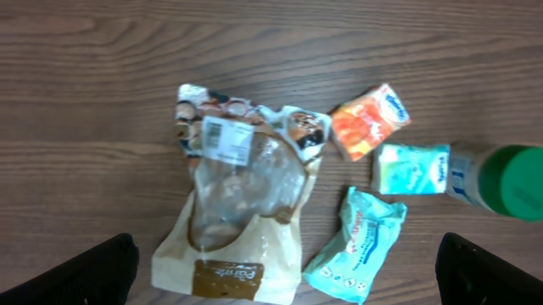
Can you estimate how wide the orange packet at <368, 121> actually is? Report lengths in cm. 5.1 centimeters
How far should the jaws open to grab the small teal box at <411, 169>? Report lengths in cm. 5.1 centimeters
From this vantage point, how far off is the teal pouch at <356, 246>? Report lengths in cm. 27.5 centimeters
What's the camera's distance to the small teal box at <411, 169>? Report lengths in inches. 11.0 inches
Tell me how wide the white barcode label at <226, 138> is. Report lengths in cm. 4.6 centimeters
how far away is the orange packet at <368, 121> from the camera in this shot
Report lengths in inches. 10.7 inches
